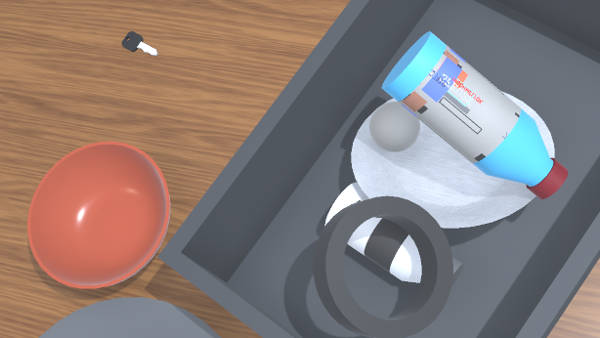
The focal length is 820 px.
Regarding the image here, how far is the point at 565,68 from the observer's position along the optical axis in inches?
28.61

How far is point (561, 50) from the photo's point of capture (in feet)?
2.405

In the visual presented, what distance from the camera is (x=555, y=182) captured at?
0.613 meters

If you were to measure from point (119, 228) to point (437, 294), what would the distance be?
1.041 ft

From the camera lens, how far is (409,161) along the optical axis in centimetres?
70.5

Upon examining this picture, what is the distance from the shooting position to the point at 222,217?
649 millimetres

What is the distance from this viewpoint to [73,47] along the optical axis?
2.800ft

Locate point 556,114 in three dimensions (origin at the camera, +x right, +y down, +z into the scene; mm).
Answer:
(221, -47, 715)

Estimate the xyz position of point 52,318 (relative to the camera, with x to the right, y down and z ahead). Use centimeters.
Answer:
(-22.9, 13.8, 75.8)

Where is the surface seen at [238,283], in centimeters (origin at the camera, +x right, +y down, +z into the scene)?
(-5.4, 10.1, 72.7)

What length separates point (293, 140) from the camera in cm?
68.3

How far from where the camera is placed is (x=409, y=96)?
0.595 metres

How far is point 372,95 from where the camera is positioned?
759 mm
